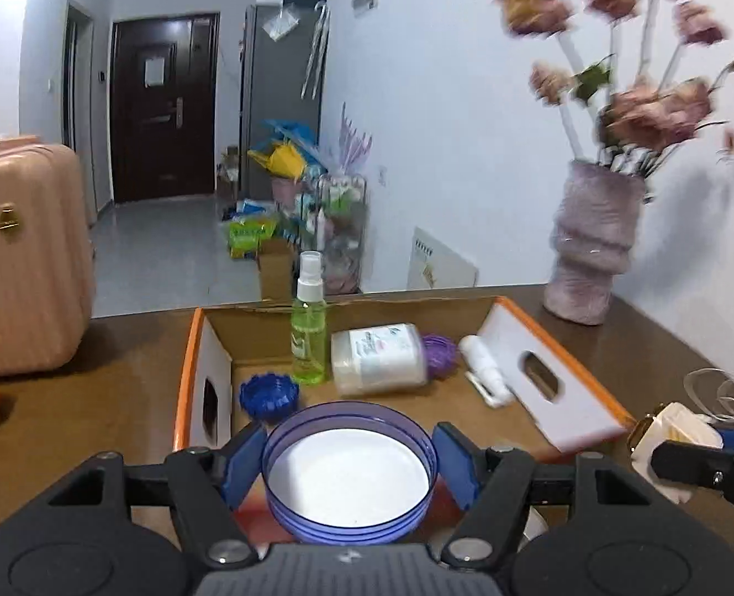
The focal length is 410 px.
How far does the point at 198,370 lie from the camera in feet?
0.98

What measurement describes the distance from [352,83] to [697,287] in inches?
82.01

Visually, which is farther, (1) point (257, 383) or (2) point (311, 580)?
(1) point (257, 383)

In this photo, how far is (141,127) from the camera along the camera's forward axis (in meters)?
3.74

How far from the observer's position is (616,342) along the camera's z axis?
0.54 metres

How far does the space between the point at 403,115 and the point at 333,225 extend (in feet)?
2.28

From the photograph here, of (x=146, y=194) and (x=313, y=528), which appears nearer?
(x=313, y=528)

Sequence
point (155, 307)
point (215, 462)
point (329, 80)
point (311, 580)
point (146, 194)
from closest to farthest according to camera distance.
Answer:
point (311, 580)
point (215, 462)
point (155, 307)
point (329, 80)
point (146, 194)

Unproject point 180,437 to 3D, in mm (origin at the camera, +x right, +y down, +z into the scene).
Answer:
(-112, 82, 220)

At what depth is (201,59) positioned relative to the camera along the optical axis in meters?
3.67

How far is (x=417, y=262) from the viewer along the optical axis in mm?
1545

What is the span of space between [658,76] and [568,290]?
1.562 feet

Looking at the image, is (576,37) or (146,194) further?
(146,194)

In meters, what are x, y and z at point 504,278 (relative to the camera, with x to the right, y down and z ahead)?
(0.385, -0.059, 1.116)

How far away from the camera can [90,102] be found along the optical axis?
2982 millimetres

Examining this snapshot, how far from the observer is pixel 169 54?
3.50 m

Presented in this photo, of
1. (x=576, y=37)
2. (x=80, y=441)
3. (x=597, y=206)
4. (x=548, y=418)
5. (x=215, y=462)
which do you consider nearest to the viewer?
(x=215, y=462)

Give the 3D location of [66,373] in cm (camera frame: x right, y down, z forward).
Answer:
(-32.8, 7.6, 35.9)

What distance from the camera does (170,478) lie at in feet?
0.26

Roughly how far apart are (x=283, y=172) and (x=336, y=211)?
2.644 feet

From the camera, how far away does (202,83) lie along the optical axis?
3.79 metres

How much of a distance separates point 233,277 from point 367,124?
121.1cm

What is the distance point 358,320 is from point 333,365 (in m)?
0.07
